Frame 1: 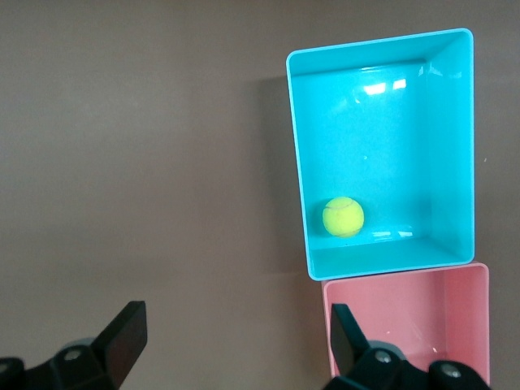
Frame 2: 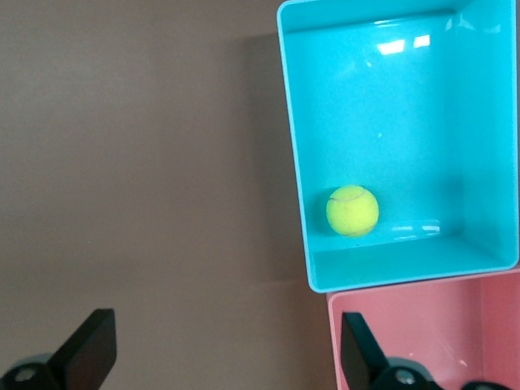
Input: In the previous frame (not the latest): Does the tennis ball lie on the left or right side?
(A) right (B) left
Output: (A) right
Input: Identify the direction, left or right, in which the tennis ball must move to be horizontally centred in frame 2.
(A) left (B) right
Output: (A) left
